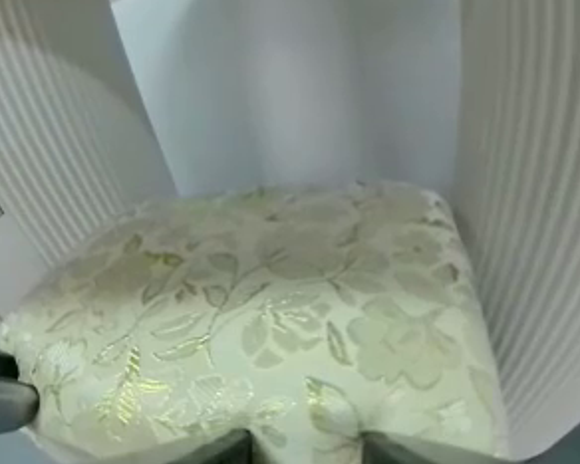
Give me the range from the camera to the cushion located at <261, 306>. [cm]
The camera is 13.3 cm from the cushion located at <261, 306>.
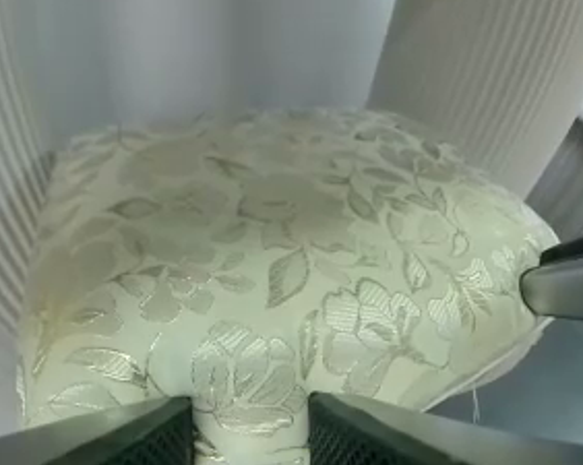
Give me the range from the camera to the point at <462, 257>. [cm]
The camera is 15.5 cm from the point at <462, 257>.
